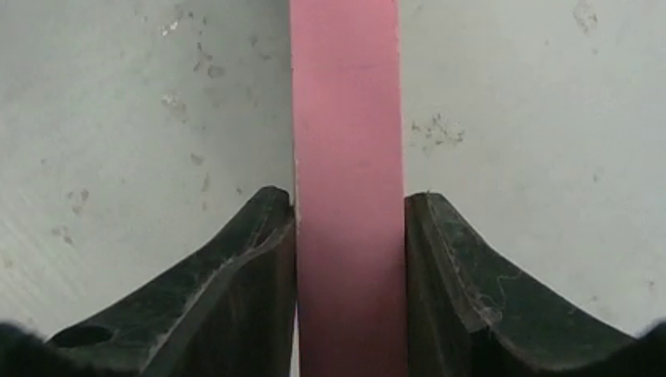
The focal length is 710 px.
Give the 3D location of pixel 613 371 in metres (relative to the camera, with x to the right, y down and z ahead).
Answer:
(0.014, 0.009, 0.036)

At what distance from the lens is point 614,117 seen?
507 millimetres

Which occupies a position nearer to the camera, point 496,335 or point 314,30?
point 496,335

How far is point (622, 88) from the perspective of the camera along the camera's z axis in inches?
19.95

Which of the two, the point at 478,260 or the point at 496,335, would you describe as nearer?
the point at 496,335

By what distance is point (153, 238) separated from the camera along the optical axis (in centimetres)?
44.0

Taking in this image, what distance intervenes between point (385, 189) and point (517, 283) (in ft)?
0.127

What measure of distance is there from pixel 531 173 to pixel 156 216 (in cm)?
25.6

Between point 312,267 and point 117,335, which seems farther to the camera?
point 312,267

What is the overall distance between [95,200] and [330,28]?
33.6cm

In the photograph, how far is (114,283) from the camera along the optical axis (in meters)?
0.437

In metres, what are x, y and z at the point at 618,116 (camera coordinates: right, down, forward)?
(0.210, -0.053, 0.508)

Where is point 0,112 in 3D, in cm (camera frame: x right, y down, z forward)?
(-19.2, -4.4, 41.4)

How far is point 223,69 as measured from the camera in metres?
0.440

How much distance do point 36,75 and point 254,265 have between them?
1.194ft

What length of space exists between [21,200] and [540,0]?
14.30 inches

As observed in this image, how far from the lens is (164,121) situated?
1.427 feet

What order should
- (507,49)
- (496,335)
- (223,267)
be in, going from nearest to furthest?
1. (496,335)
2. (223,267)
3. (507,49)

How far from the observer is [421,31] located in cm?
46.8

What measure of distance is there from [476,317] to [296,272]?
5.5cm

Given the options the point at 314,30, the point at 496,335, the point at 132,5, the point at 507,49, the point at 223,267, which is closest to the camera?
the point at 496,335

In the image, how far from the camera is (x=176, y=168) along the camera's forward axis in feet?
1.440

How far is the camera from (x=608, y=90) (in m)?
0.504
